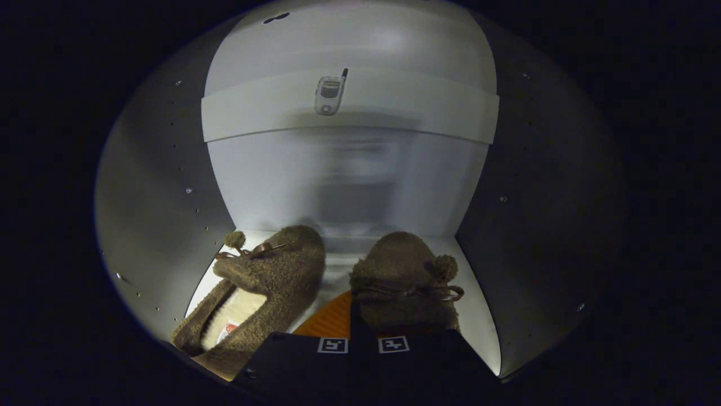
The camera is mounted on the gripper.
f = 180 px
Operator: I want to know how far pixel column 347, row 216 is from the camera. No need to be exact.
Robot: 23cm
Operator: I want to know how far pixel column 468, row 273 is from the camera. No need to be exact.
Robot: 19cm
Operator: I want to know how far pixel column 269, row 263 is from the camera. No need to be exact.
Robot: 12cm
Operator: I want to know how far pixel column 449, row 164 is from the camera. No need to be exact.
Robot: 18cm
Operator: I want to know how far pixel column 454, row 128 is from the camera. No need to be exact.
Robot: 15cm
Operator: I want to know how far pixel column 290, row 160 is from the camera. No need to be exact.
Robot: 18cm
